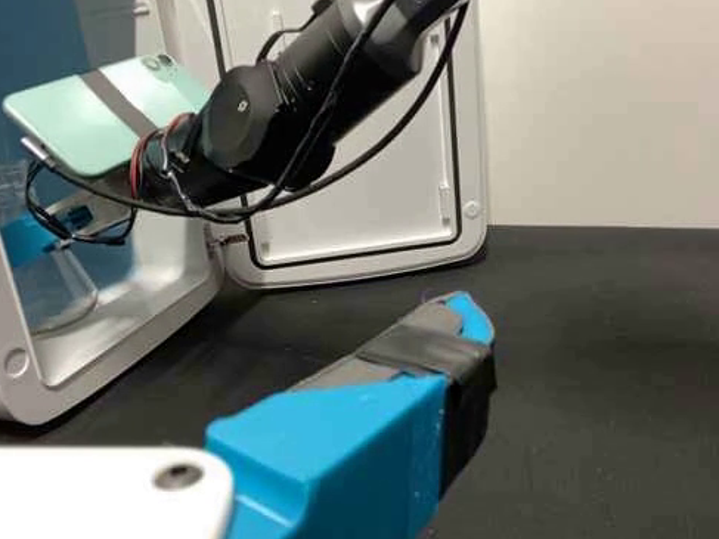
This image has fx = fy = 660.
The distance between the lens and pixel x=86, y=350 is 511 mm.
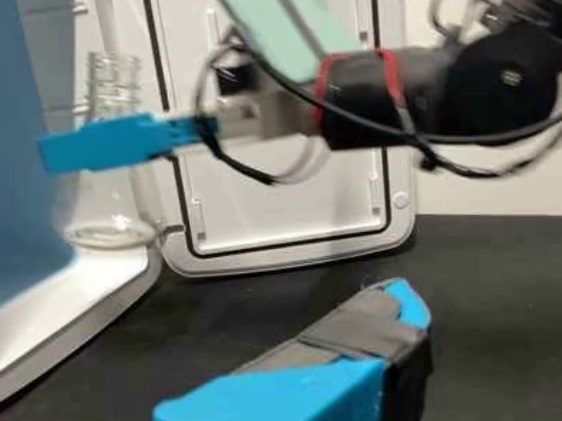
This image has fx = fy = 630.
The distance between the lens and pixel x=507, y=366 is 440 mm.
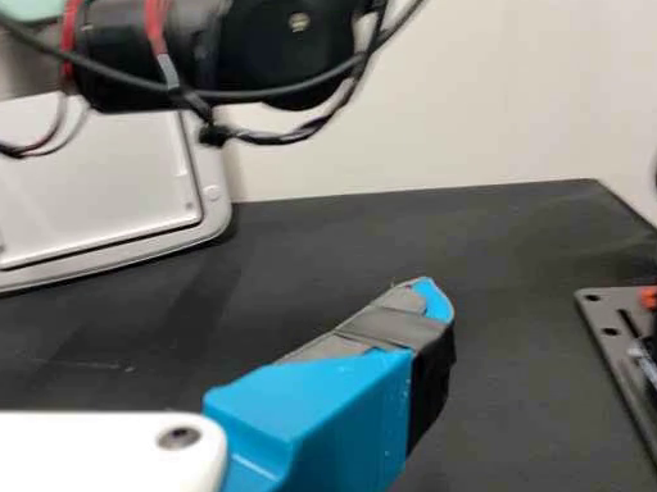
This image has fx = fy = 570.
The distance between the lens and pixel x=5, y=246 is 574 mm.
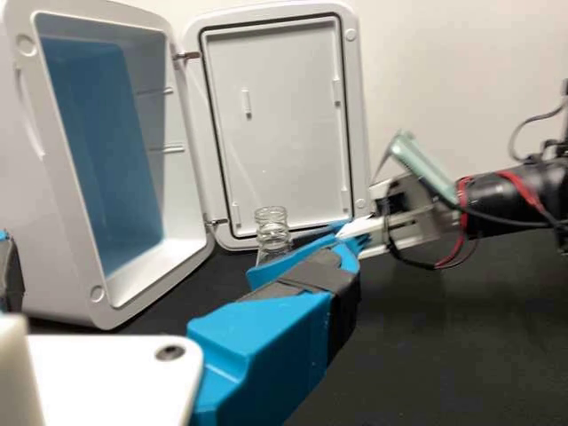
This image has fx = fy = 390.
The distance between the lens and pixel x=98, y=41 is 545 mm.
